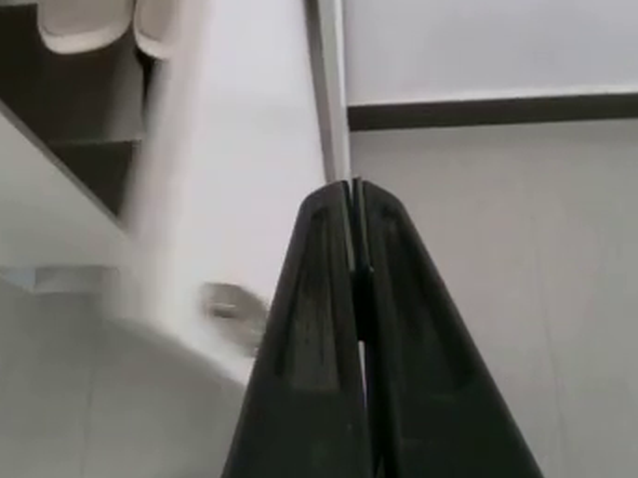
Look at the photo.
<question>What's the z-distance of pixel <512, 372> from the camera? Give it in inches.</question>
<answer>~40.2in</answer>
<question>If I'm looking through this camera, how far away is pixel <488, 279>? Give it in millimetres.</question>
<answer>~1066mm</answer>
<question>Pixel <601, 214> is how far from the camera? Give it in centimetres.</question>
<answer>~106.9cm</answer>
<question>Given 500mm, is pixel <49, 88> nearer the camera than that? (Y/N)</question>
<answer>N</answer>
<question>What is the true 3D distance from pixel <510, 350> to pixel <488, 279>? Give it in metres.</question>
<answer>~0.125m</answer>
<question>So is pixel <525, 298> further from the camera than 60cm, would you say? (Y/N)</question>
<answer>Y</answer>
